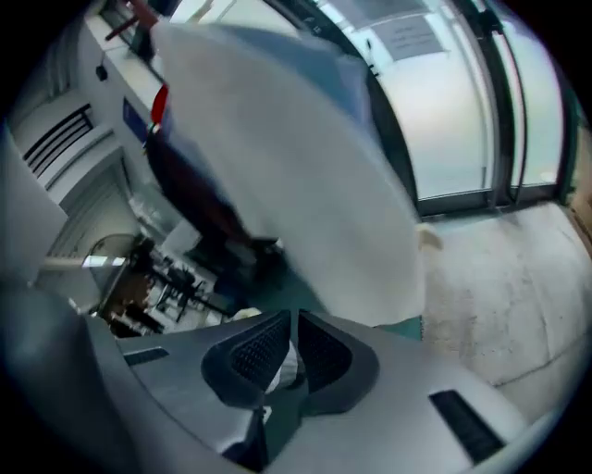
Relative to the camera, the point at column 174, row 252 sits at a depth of 130.8 cm.
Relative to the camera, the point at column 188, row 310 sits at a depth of 267.6 cm.
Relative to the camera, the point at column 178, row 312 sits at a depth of 283.5 cm.
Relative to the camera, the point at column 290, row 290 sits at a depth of 113.6 cm.
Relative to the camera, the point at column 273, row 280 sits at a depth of 133.5 cm.
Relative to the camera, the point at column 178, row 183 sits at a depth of 46.2 cm.
